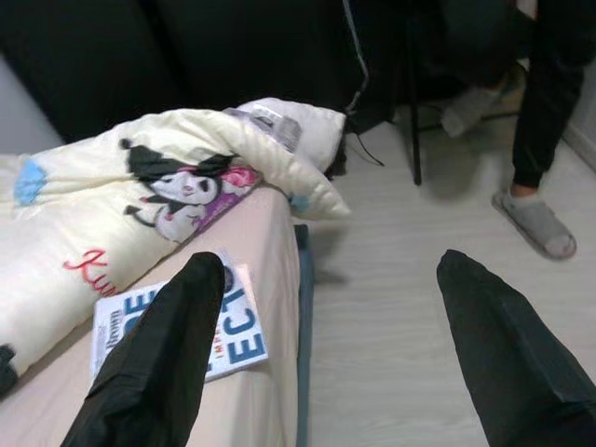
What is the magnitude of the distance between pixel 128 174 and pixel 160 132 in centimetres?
9.1

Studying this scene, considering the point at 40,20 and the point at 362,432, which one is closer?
the point at 362,432

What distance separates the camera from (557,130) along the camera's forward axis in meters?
0.889

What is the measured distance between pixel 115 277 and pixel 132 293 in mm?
30

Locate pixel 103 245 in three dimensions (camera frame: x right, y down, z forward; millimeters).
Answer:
(-245, 27, 475)

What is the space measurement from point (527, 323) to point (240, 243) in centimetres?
50.7

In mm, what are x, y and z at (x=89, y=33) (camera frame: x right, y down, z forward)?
(-547, -492, 988)

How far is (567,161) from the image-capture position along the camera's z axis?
115.8 cm

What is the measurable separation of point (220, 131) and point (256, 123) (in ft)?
0.221

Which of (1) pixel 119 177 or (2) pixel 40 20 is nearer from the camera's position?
(1) pixel 119 177

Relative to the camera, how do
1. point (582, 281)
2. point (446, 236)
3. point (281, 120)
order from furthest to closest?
point (446, 236)
point (582, 281)
point (281, 120)

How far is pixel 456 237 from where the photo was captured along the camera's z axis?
103.2cm

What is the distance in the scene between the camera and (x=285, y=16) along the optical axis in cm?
95.5

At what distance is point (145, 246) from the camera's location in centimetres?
50.8

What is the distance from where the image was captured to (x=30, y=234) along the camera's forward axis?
0.507 m

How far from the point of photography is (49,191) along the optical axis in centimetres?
57.2

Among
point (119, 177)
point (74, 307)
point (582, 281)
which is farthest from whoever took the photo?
point (582, 281)

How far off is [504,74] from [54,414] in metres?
1.104

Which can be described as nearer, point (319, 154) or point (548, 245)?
point (319, 154)

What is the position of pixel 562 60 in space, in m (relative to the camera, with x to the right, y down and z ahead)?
(0.544, -0.338, 0.795)

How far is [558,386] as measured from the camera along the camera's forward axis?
61 mm

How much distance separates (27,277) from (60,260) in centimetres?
3.7

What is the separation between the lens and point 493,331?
75 mm
